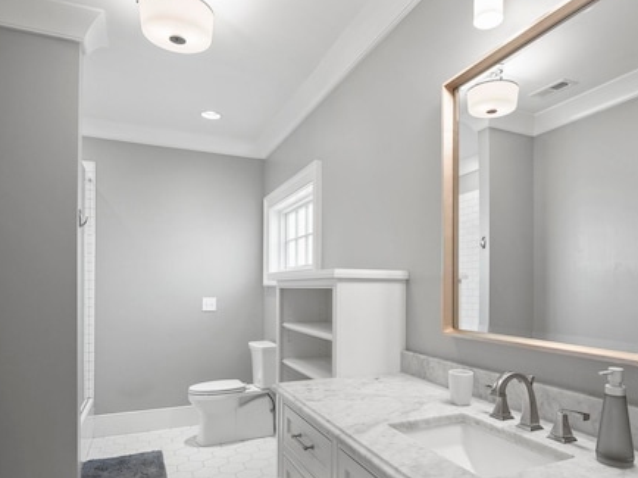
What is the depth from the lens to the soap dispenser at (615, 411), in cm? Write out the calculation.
Opposite edges: (615, 366), (615, 467)
True span parallel to the image plane ≈ 21.7 cm
Span in pixels = 467 - 366 = 101 px
Focal length ≈ 460 px
Depth = focal length · true span / span in pixels = 460 · 21.7 / 101 = 98.8 cm
